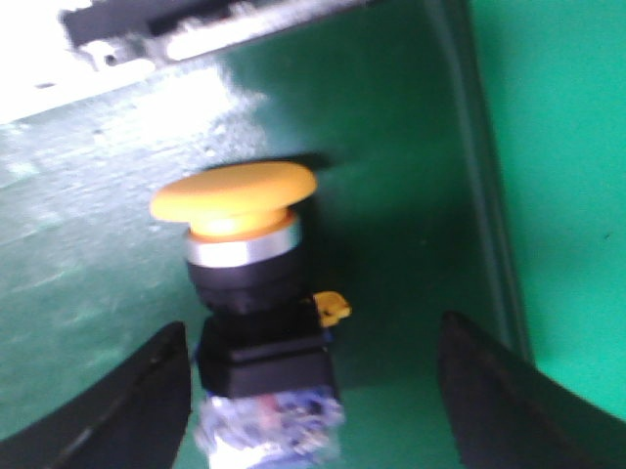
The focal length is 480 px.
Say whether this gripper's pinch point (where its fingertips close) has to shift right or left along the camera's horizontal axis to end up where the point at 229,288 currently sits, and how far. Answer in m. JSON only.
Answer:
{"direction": "left", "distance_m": 0.022}

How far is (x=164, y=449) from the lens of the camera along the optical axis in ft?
0.317

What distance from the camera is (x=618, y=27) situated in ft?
0.544

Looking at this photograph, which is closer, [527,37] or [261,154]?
[261,154]

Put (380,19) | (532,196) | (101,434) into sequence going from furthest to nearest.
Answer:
(532,196)
(380,19)
(101,434)

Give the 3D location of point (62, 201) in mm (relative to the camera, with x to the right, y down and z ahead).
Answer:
(-71, -6, 140)

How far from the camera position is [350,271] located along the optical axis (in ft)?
0.477

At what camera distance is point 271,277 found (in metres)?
0.115

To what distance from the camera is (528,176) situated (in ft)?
0.588

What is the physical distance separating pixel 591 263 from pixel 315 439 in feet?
0.431

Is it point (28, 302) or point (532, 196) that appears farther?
point (532, 196)

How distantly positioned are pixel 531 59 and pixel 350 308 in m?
0.108

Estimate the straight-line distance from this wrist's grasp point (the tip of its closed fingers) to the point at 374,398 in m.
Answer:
0.050

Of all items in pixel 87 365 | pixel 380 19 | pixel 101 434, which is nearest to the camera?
pixel 101 434

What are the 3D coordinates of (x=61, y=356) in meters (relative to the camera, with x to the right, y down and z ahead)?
(-0.077, 0.041, 0.150)

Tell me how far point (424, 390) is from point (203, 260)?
8.7 centimetres

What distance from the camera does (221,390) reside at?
4.44 inches

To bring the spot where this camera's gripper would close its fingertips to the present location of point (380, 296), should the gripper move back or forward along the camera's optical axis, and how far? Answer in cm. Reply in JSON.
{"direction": "forward", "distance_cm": 3.1}

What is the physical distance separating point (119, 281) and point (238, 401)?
2.21 inches

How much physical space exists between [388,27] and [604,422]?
0.334ft

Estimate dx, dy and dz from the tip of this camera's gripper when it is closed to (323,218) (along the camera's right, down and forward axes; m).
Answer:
(0.001, -0.033, 0.025)

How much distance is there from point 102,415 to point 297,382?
0.156ft

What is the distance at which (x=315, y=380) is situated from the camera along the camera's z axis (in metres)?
0.112

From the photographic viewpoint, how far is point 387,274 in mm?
146

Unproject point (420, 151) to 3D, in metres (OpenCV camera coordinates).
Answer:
(0.031, -0.020, 0.137)

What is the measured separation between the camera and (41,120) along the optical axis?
5.30 inches

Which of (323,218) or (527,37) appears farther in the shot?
(527,37)
